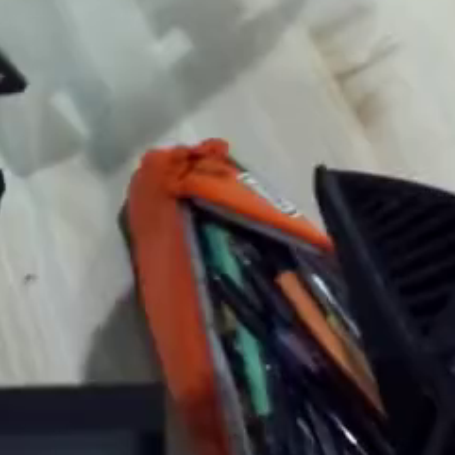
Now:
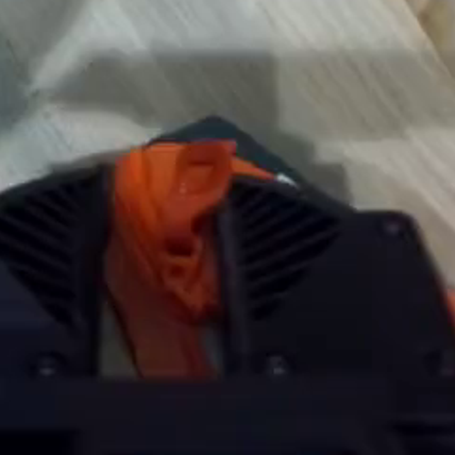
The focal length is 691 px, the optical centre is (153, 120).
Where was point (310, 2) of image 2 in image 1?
[286, 91]
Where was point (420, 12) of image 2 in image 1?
[353, 106]
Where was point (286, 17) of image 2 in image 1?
[270, 98]
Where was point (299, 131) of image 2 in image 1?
[269, 167]
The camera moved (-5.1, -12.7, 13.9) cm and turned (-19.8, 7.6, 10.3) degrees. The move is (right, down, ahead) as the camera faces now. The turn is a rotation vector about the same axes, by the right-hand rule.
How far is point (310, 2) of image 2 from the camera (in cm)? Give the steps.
Same point in image 1: (286, 91)
Lens distortion: small
Without the rotation = (286, 91) rotated by (19.8, -7.6, -10.3) degrees = (169, -176)
Shift in y = -176 − 2 = -178 px
Pixels from centre = -176 − 120 = -296 px
Depth = (focal length × move down − pixels from centre × move ahead) / shift = (691 × (-12.7) − (-296) × 13.9) / (-178) = (-8775.7 − (-4114.4)) / (-178) = -4661.3 / (-178) = 26.2 cm
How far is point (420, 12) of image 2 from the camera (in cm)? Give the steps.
Same point in image 1: (353, 106)
Lens distortion: small
Without the rotation = (353, 106) rotated by (19.8, -7.6, -10.3) degrees = (240, -170)
Shift in y = -170 − 12 = -182 px
Pixels from centre = -170 − 120 = -290 px
Depth = (focal length × move down − pixels from centre × move ahead) / shift = (691 × (-12.7) − (-290) × 13.9) / (-182) = (-8775.7 − (-4031)) / (-182) = -4744.7 / (-182) = 26.1 cm
